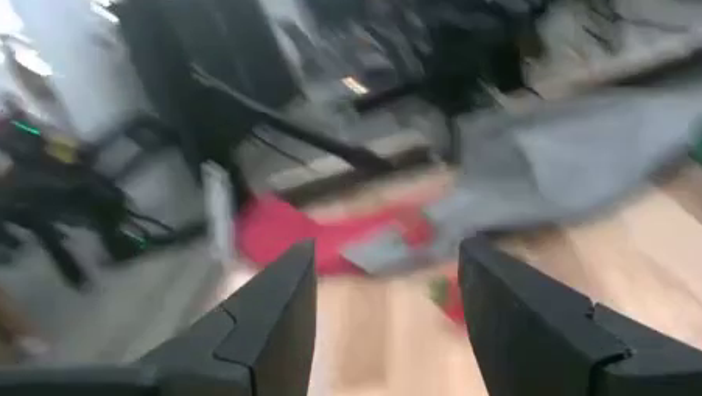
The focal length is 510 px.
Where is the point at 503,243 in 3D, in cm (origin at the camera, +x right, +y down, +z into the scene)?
(14.5, 4.3, 48.7)

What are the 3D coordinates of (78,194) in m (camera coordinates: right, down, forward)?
(-0.432, -0.006, 0.791)

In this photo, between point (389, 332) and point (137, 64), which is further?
point (137, 64)

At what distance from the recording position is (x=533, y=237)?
47.7 centimetres

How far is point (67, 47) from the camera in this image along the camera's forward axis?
3.442 meters

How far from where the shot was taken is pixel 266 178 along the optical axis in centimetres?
93.3

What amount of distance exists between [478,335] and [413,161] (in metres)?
0.651

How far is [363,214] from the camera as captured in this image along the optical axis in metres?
0.655

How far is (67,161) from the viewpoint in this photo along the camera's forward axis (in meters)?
0.785

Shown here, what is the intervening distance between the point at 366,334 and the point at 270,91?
163.2cm

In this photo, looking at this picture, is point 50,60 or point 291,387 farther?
point 50,60

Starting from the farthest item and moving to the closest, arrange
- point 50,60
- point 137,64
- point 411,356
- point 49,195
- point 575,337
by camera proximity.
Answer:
point 50,60 > point 49,195 > point 137,64 > point 411,356 > point 575,337

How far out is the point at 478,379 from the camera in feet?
1.157

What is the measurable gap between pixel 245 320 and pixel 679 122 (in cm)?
57.2

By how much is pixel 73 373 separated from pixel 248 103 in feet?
2.423

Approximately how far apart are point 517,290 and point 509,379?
0.049 ft

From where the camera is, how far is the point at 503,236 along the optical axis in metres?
0.497

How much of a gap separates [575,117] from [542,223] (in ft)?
0.691

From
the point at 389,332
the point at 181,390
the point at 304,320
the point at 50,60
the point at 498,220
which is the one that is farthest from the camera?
the point at 50,60

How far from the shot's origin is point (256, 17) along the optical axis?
1.947 meters

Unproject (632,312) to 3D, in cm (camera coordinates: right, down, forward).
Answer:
(19.4, 7.8, 35.4)

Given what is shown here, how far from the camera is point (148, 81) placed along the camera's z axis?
0.713m

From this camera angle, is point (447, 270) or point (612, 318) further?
point (447, 270)
